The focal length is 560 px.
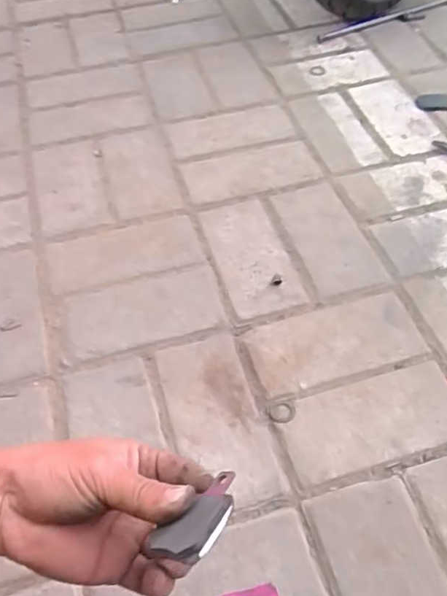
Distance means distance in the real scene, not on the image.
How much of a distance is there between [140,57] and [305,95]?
30.8cm

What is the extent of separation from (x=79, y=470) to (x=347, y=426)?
319 mm

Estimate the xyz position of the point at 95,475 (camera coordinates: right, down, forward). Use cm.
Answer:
(-6.9, 9.5, 30.3)

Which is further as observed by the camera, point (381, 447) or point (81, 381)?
point (81, 381)

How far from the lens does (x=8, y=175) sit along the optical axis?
802mm

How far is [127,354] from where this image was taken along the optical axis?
0.612 meters

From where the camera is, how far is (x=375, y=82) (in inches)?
36.01

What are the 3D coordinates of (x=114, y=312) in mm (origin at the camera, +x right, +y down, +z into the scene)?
(-124, 17, 643)

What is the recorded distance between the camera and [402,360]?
0.597 metres

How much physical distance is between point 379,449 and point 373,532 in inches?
3.09

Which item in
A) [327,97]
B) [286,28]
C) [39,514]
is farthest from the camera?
[286,28]

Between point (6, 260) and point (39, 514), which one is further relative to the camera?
point (6, 260)

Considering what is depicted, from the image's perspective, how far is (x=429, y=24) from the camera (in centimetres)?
102.1

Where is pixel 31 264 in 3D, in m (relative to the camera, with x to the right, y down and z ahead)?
(-0.237, -0.041, 0.700)

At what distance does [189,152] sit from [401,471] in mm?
524

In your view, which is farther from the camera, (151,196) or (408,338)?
(151,196)

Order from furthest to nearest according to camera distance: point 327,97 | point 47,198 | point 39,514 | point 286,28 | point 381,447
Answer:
point 286,28, point 327,97, point 47,198, point 381,447, point 39,514

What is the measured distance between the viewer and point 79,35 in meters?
1.035

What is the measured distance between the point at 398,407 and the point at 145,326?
281 millimetres

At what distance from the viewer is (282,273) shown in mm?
669

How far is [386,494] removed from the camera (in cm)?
50.5

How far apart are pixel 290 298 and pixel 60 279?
0.906ft

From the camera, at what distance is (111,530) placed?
32.5 centimetres
